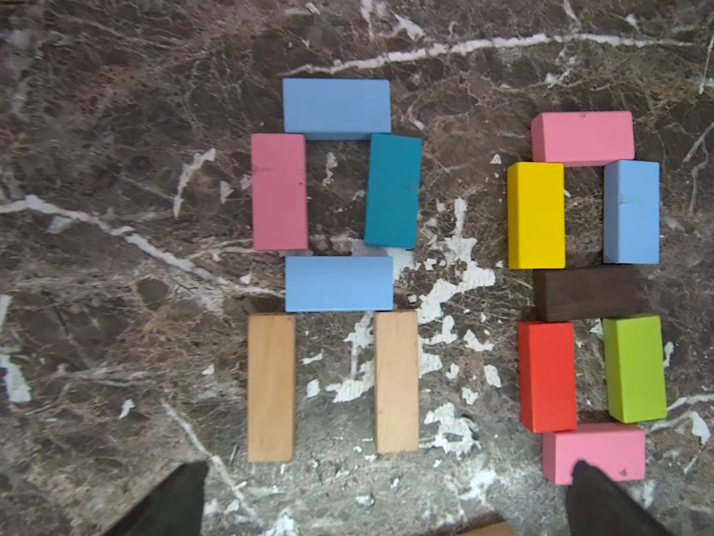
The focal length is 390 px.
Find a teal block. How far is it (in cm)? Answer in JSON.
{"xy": [394, 152], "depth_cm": 22.8}
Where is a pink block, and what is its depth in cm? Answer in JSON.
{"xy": [574, 137], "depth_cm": 24.2}
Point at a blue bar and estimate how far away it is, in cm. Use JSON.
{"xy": [327, 282], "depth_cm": 22.1}
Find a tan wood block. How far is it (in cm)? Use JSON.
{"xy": [268, 326], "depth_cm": 21.6}
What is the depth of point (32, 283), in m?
0.21
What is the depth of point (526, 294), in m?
0.25
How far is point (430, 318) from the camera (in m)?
0.24
